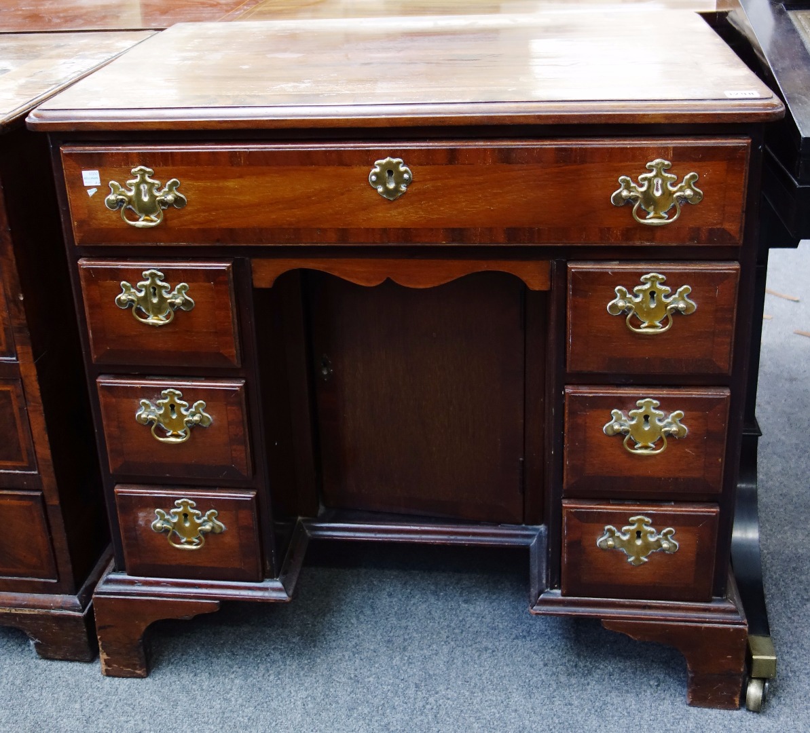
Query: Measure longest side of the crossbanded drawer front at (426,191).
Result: 2.4 feet
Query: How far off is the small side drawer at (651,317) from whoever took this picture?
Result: 5.6 feet
